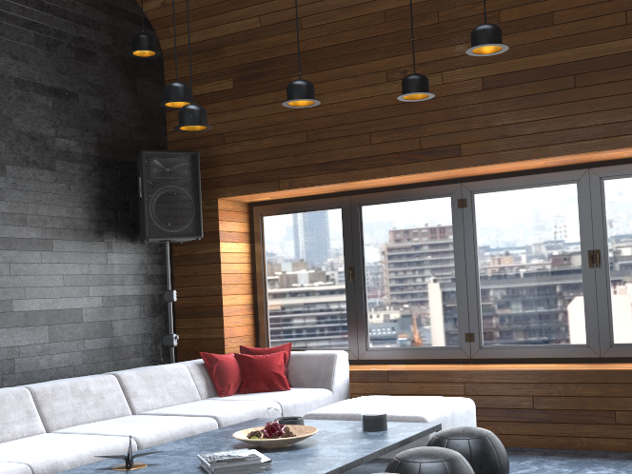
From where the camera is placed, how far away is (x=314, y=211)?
7118 millimetres

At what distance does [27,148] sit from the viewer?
5982 mm

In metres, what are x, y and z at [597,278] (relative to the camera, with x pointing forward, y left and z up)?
(5.93, -1.99, -0.29)

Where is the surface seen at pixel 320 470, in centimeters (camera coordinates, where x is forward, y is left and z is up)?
(324, -2, -91)

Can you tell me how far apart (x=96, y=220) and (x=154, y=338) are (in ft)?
3.68

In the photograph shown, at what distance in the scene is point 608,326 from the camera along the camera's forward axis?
5875 millimetres

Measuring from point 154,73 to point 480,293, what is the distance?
3301mm

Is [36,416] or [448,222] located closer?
[36,416]

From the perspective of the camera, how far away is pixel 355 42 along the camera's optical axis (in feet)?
21.1

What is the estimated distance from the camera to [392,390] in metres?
6.19

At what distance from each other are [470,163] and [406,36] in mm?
1077

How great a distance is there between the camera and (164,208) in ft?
21.5

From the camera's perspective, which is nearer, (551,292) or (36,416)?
(36,416)

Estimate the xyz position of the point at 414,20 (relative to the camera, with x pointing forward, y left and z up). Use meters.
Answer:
(6.21, -0.72, 1.58)

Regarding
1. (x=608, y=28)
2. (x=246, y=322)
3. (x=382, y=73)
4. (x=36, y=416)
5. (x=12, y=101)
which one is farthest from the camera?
(x=246, y=322)

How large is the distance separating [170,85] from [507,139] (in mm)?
2384

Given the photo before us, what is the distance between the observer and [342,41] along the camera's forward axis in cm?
650

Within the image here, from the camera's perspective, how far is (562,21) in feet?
18.6

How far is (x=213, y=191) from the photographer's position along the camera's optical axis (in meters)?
7.06

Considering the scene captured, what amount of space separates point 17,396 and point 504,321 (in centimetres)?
347

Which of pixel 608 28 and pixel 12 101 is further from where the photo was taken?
pixel 12 101

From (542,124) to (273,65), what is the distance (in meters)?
2.25

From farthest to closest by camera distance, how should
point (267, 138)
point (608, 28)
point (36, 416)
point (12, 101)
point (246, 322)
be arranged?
point (246, 322) → point (267, 138) → point (12, 101) → point (608, 28) → point (36, 416)
